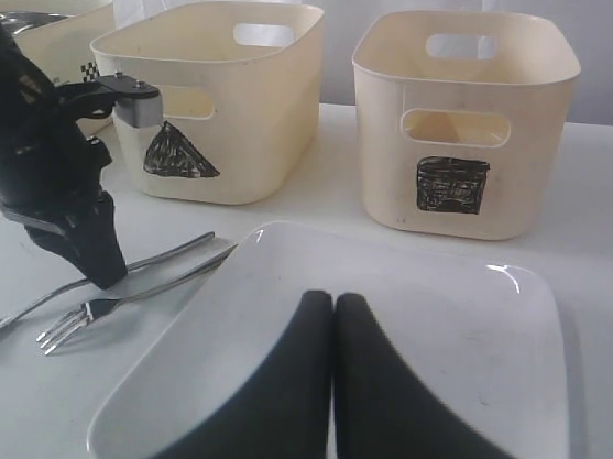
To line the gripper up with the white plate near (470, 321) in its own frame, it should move 0.09 metres right and 0.14 metres down.
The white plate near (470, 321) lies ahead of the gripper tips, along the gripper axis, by 0.21 metres.
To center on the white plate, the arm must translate right.
